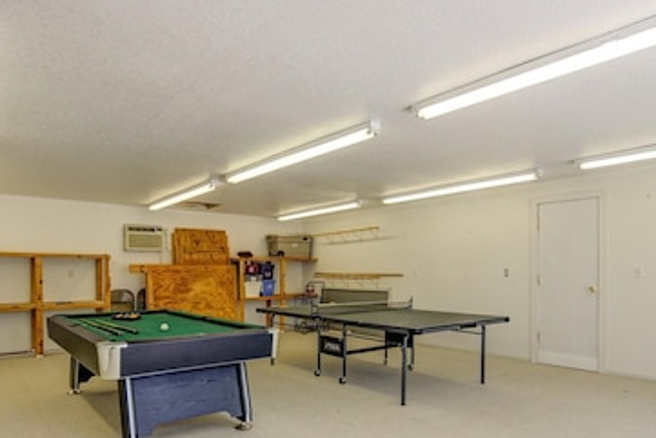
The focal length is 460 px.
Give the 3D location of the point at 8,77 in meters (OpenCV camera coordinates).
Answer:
(-2.02, -0.87, 2.88)

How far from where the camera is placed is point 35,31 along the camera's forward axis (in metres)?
2.37

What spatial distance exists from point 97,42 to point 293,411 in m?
3.21

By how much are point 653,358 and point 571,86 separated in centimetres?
393

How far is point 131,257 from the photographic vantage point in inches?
310

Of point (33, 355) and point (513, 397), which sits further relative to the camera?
point (33, 355)

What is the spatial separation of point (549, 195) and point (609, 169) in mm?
784

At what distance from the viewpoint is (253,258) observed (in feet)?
29.5

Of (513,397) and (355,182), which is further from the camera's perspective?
(355,182)

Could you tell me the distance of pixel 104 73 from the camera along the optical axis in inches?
113

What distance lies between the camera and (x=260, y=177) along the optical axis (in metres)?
5.82

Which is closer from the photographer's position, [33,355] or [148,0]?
[148,0]

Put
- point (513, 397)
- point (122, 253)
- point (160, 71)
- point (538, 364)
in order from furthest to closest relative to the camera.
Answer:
point (122, 253) → point (538, 364) → point (513, 397) → point (160, 71)

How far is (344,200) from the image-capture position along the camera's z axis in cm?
784

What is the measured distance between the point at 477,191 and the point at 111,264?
6.07 metres

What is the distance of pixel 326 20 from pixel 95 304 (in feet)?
21.0

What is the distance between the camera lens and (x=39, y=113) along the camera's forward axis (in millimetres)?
3519

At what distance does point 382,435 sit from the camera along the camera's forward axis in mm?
3441

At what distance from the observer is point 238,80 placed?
3.03 metres

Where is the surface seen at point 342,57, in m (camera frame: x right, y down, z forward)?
(0.07, -0.89, 2.74)

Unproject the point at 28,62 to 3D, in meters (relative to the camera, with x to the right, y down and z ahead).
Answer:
(-1.76, -0.90, 2.70)

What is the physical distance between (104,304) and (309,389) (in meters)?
4.12

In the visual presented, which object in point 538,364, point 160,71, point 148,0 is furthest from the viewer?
point 538,364
